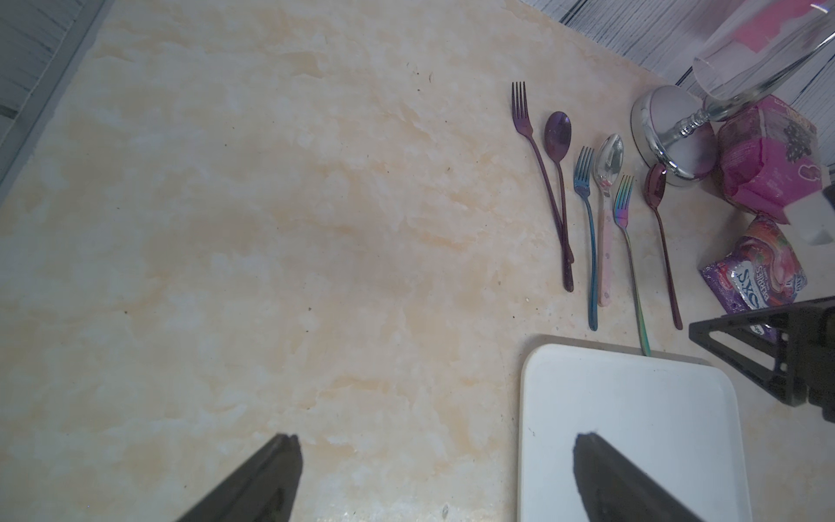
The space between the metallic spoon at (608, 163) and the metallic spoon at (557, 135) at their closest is 1.6 in.
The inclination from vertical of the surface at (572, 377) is 89 deg.
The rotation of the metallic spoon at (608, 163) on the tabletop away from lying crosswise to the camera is 80 deg.
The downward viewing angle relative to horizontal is 69 deg.
